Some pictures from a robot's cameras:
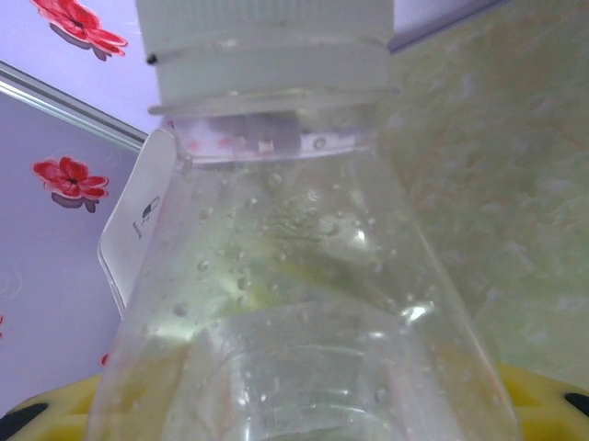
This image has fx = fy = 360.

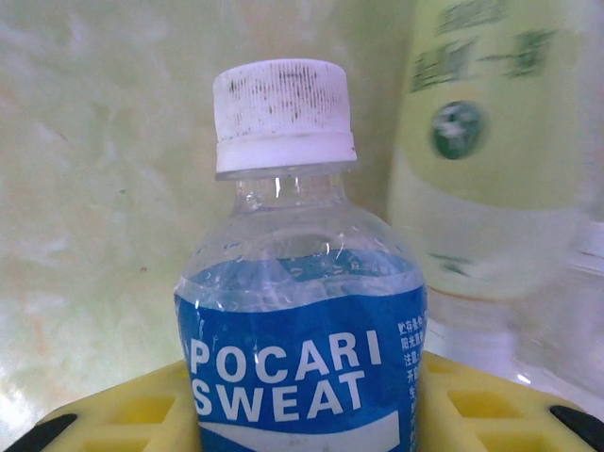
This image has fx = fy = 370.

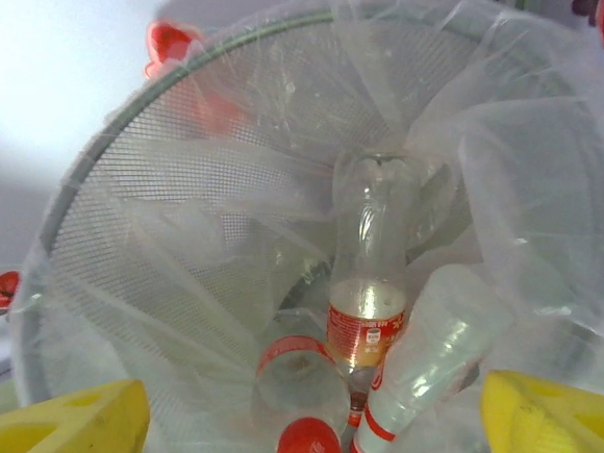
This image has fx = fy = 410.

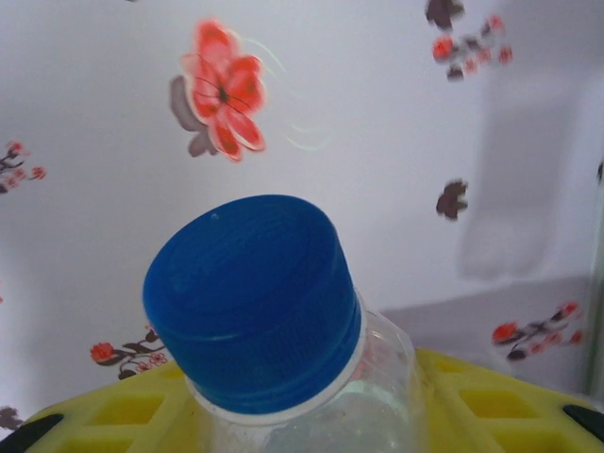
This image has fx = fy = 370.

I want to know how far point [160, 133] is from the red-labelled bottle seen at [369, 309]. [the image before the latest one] About 179 mm.
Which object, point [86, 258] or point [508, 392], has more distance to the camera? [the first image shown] Point [86, 258].
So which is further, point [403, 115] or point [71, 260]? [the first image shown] Point [71, 260].
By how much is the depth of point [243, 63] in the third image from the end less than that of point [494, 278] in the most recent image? 276 mm.
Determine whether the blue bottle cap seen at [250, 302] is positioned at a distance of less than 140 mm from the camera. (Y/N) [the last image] Y.
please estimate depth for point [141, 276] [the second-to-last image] About 262 mm.
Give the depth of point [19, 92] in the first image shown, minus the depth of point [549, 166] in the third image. 411 mm.
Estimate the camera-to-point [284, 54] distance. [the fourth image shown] About 321 mm.
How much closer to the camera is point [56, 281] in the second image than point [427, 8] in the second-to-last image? 78 mm.
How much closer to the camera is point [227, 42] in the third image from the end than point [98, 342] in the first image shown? 498 mm.
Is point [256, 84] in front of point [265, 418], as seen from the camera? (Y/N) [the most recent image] N.
